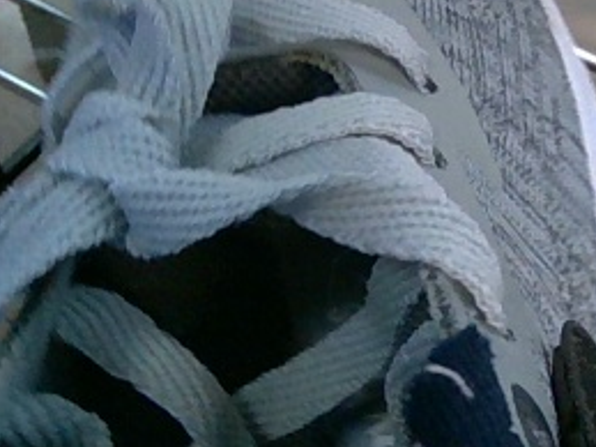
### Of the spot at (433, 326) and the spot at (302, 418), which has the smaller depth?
the spot at (433, 326)

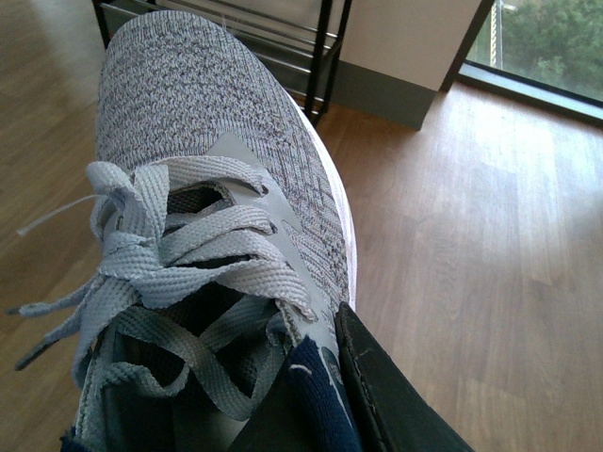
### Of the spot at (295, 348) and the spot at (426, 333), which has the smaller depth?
the spot at (295, 348)

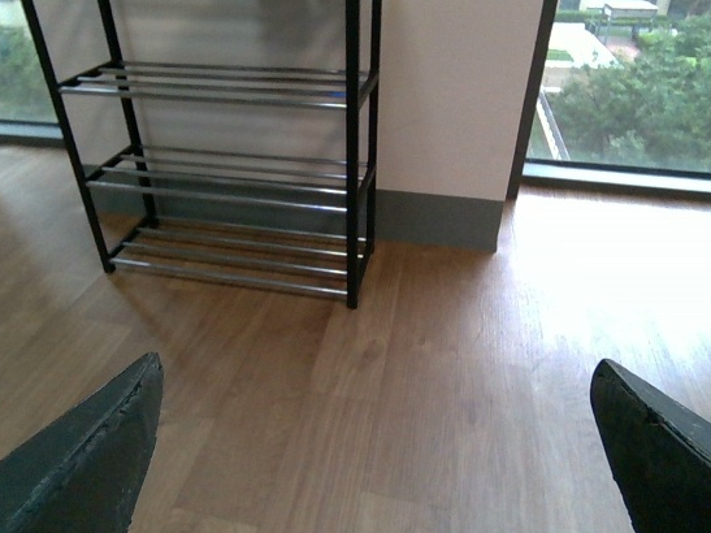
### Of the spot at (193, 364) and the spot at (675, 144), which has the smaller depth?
the spot at (193, 364)

